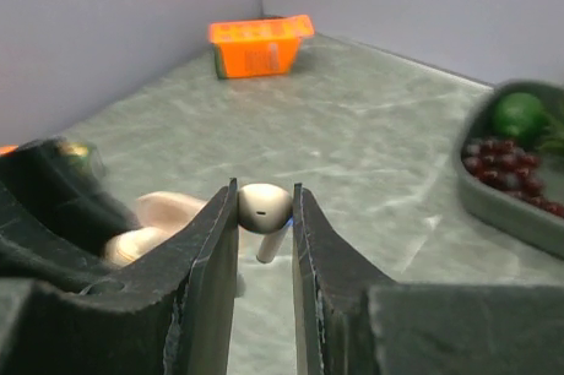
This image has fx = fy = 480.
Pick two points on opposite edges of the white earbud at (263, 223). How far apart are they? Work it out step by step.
Physical size ≈ 1.1 cm
Edges: (239, 223), (286, 223)
Size in pixels = 286 − 239 = 47 px
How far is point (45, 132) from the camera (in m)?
0.723
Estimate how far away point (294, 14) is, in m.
0.978
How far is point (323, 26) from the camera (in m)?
0.951
